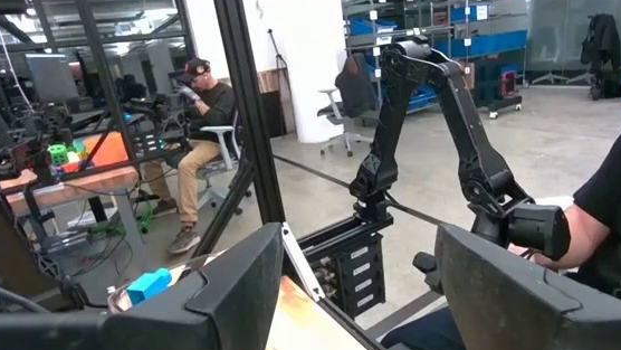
Which is further into the scene, the point at (588, 81) or the point at (456, 264)?
The point at (588, 81) is further.
Along the viewing direction, how far away is the point at (596, 27)? Roughly is fine.
I'd estimate 4.6 metres.
Checking: how far is the point at (470, 15) from my camera right now? Roughly is fine.
It's 5.0 metres away.
How far apart are the point at (456, 264) and the point at (249, 69) in real space, point to point? Roughly is fine.
They're about 0.6 metres apart.
